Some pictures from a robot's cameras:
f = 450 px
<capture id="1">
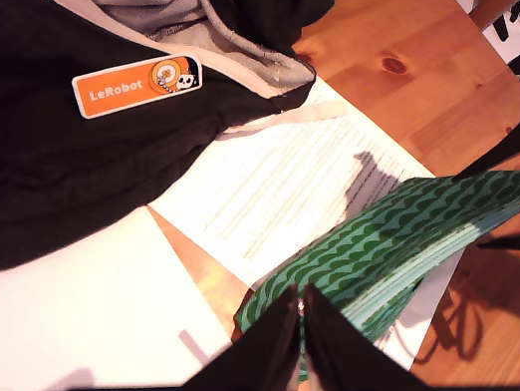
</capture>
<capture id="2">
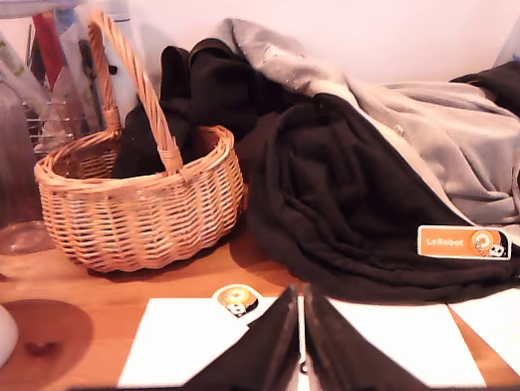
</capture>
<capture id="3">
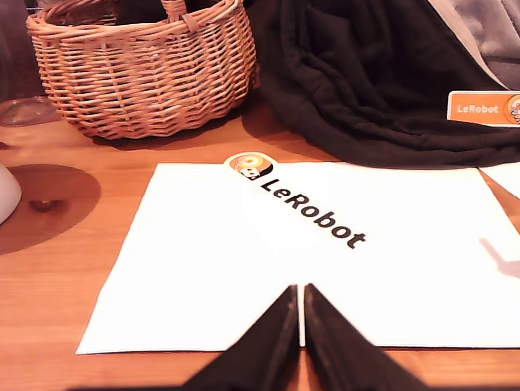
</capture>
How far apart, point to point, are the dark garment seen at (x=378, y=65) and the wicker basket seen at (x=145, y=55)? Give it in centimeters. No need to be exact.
About 23 cm.

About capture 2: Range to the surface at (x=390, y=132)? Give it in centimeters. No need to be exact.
About 51 cm.

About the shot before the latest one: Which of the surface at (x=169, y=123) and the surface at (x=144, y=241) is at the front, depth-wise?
The surface at (x=144, y=241).

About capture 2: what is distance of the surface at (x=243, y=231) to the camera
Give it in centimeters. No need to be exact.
About 58 cm.

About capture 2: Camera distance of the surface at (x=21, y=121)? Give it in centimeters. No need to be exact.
About 54 cm.

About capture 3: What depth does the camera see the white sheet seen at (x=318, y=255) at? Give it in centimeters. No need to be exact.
About 32 cm.

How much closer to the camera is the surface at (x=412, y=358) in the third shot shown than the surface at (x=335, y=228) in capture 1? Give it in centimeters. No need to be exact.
13 cm.

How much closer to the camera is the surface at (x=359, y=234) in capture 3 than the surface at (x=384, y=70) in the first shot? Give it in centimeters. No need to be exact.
14 cm.

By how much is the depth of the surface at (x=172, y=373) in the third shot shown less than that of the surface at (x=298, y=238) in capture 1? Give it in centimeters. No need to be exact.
12 cm.

